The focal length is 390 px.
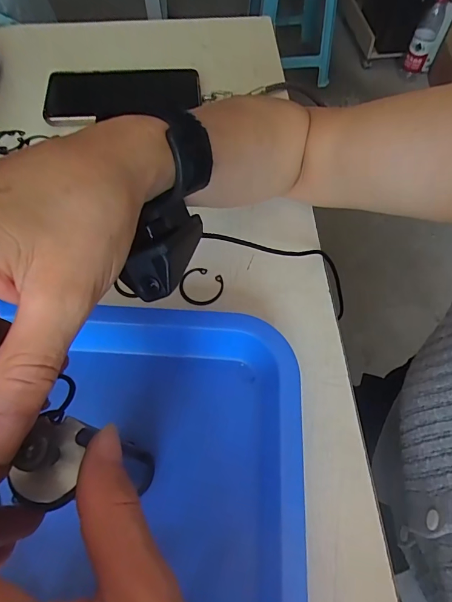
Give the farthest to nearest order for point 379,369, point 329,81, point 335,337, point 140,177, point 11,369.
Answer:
1. point 329,81
2. point 379,369
3. point 335,337
4. point 140,177
5. point 11,369

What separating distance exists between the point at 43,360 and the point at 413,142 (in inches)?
10.28

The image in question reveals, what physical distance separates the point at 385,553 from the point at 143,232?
241 mm

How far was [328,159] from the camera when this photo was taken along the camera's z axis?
0.30 meters

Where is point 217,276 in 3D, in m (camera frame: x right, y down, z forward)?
(-0.007, -0.021, 0.328)

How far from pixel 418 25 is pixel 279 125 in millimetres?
1621

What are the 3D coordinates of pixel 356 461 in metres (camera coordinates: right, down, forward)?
(0.089, 0.110, 0.260)

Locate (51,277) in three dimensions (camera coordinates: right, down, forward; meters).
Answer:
(-0.056, -0.008, 0.126)

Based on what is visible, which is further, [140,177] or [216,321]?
[216,321]

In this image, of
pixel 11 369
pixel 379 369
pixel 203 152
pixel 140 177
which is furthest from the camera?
pixel 379 369

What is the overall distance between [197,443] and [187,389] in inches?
1.51

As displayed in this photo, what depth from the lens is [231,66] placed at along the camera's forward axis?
0.48 metres

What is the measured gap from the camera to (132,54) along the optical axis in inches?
20.09

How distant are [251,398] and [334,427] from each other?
0.204ft

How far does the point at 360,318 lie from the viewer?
1246 millimetres

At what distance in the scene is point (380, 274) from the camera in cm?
117.2

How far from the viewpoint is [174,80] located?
0.43m

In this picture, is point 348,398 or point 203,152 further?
point 348,398

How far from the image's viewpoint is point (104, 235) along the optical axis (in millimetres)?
136

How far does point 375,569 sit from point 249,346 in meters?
0.16

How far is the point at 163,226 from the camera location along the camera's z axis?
0.663 ft

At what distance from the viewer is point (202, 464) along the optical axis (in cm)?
26.7

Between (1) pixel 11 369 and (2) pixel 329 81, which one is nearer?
(1) pixel 11 369
